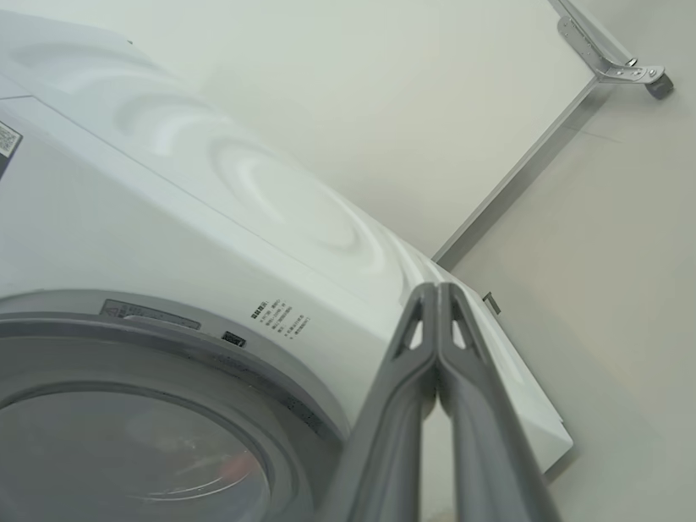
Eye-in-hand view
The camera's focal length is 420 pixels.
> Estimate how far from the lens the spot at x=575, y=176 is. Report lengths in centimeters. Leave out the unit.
83.6
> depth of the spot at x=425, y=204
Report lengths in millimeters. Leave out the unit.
964
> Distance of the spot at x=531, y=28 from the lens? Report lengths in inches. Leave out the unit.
32.8
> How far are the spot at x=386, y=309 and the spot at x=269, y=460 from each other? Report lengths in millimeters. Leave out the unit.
198
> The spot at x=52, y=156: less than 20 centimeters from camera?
No.
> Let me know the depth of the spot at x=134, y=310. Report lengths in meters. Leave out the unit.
0.373
